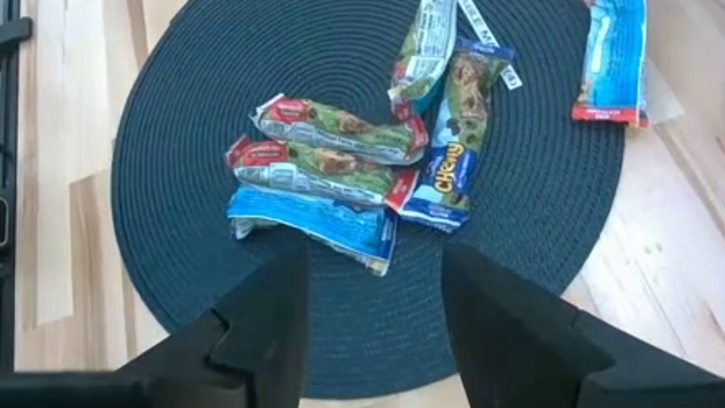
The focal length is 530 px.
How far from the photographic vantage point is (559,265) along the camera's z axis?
0.323m

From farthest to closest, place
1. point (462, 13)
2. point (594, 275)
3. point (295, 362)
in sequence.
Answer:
point (462, 13), point (594, 275), point (295, 362)

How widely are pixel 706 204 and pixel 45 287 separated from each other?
45.3 centimetres

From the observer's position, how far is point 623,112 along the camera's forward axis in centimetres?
33.1

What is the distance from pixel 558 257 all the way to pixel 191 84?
30.5cm

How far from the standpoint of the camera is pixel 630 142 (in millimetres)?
338

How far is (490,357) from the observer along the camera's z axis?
0.084m

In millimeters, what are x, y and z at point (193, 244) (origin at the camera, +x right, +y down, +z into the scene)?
(-122, 29, 381)

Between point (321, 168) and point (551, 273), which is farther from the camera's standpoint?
point (321, 168)

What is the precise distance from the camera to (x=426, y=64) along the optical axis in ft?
1.156

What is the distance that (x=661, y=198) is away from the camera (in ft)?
1.063

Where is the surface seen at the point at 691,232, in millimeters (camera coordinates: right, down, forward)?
(185, 16, 315)

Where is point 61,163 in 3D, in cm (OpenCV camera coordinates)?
(-25.6, -3.4, 43.6)

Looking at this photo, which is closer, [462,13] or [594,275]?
[594,275]

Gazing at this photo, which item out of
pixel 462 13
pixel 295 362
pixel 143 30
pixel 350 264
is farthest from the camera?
pixel 143 30

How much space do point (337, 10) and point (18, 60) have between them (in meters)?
0.326

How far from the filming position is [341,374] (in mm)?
330

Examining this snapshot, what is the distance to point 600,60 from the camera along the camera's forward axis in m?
0.344

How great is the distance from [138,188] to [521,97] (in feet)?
0.953

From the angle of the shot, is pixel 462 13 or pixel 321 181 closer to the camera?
pixel 321 181

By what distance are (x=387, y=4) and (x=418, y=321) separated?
0.790 feet

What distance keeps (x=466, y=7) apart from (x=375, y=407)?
282 millimetres

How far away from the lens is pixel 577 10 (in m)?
0.373
